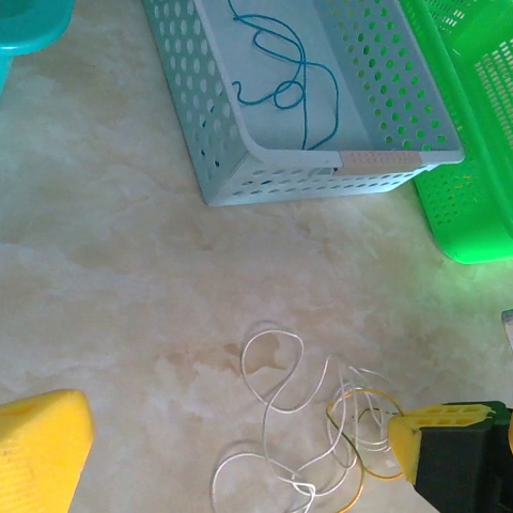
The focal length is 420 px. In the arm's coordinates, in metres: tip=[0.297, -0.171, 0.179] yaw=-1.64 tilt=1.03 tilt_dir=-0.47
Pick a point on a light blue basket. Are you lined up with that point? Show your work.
Light blue basket: pixel (1, 29)
Going straight down, the gripper lands at: (129, 442)
Offset right in the image ≈ -0.092 m
Offset up in the image ≈ 0.132 m
Image right, in the arm's axes = (cos(yaw), sin(yaw)) = (cos(-1.64), sin(-1.64)) = (-0.069, -0.998)
Image up, in the arm's axes = (-sin(yaw), cos(yaw)) = (0.998, -0.069)
Move = offset right × image right + offset up × image up = -0.092 × (-0.069, -0.998) + 0.132 × (0.998, -0.069) = (0.138, 0.083) m
Goal = tip + move = (0.297, -0.171) + (0.138, 0.083) = (0.435, -0.088) m
Distance to move = √(0.138² + 0.083²) = 0.161 m
Lined up (within 0.02 m)? 0.161 ≥ 0.02, so no
